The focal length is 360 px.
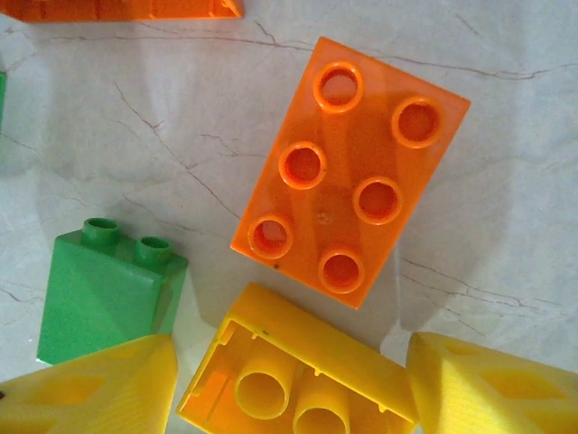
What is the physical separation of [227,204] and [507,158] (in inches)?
2.79

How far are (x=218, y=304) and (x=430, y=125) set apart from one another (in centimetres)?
7.4

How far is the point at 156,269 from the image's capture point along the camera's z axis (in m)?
0.092

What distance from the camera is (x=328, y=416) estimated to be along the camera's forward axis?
8.3 cm

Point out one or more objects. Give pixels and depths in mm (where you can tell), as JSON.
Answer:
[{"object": "green sloped lego", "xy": [104, 289], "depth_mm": 92}, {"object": "orange six-stud lego", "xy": [352, 172], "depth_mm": 69}, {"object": "yellow lego", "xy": [298, 366]}]

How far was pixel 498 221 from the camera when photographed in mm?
86

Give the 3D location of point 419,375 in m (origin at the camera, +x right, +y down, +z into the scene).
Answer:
(0.032, 0.038, 0.085)

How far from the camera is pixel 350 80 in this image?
0.067 meters

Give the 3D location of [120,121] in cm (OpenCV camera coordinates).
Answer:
(-4.6, -2.7, 9.8)

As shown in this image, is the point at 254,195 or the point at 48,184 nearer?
the point at 254,195

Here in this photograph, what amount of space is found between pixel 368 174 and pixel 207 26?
5.7cm

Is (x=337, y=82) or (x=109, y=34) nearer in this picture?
(x=337, y=82)

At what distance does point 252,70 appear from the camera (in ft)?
0.294

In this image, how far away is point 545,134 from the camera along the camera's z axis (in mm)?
81

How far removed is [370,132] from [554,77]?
4.8 cm

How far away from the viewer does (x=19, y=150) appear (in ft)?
0.346

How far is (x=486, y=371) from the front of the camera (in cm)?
7.0
